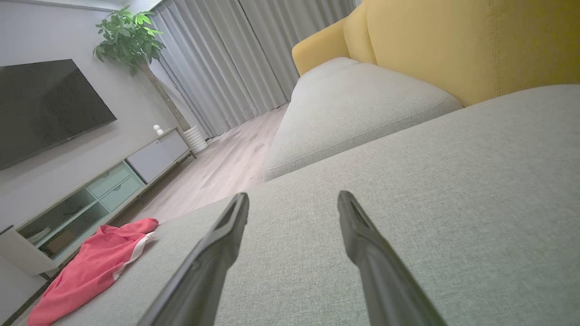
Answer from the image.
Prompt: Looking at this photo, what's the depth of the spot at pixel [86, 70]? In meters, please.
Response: 2.38

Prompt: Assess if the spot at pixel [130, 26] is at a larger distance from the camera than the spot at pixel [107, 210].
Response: Yes

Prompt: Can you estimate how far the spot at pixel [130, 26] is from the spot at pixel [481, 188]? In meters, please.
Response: 3.72

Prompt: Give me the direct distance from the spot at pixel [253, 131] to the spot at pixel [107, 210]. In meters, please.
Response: 1.75

